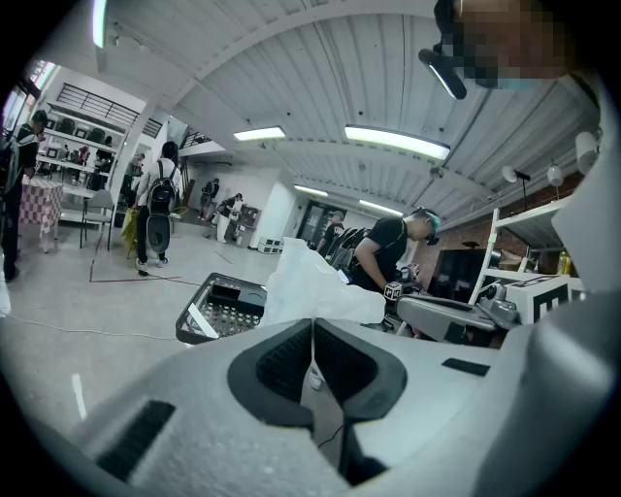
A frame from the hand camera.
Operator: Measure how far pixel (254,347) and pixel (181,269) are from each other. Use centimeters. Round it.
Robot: About 267 cm.
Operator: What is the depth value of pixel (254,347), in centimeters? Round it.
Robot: About 6 cm.
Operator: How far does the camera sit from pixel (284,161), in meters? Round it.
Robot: About 3.72 m.
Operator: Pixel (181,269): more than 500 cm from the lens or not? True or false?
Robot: False.
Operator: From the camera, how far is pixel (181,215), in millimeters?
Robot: About 2900 mm.
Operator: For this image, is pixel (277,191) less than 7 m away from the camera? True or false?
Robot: True.
